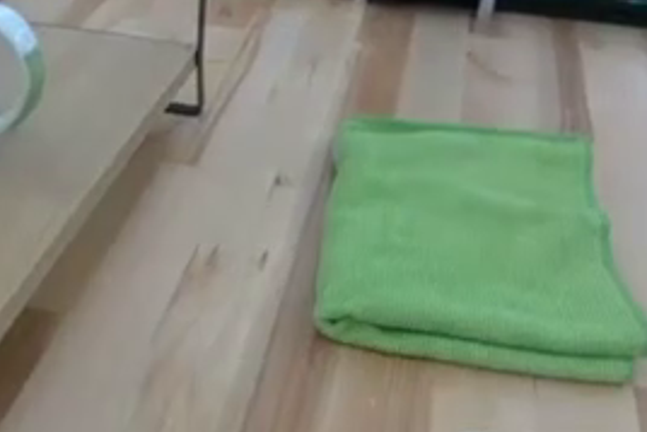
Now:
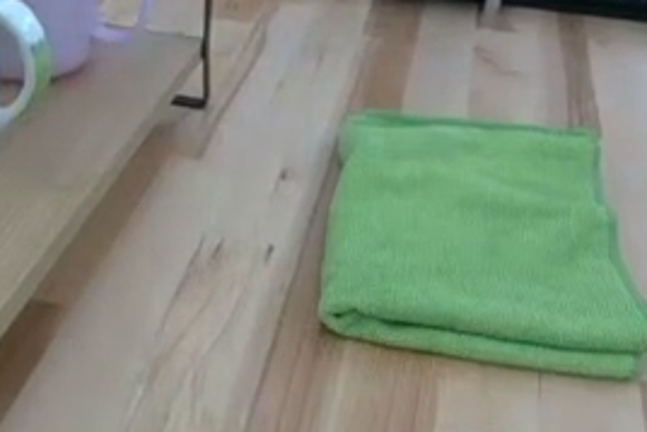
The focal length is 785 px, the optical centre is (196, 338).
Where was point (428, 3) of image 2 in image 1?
[420, 10]
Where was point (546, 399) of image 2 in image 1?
[541, 404]
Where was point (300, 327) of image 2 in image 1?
[295, 332]
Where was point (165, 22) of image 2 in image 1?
[159, 30]
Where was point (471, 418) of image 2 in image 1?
[466, 424]
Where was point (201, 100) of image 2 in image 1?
[195, 107]
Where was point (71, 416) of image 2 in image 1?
[66, 423]
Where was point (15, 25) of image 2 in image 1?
[8, 35]
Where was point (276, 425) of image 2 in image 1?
out of view
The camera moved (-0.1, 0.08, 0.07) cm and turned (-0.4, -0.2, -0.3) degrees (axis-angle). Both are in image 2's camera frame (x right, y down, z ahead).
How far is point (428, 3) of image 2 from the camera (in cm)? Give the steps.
Same point in image 1: (420, 10)
Lens distortion: small
With the camera's turn undone = (420, 10) rotated by (0.4, 0.2, 0.3) degrees = (425, 4)
Shift in x = 425 - 428 = -3 px, too small to triangulate
Estimated depth ≈ 67.8 cm
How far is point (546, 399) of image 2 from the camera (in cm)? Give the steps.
Same point in image 1: (541, 404)
Lens distortion: small
With the camera's turn undone = (541, 404) rotated by (0.4, 0.2, 0.3) degrees = (544, 400)
Shift in x = 544 - 546 = -2 px, too small to triangulate
Estimated depth ≈ 35.0 cm
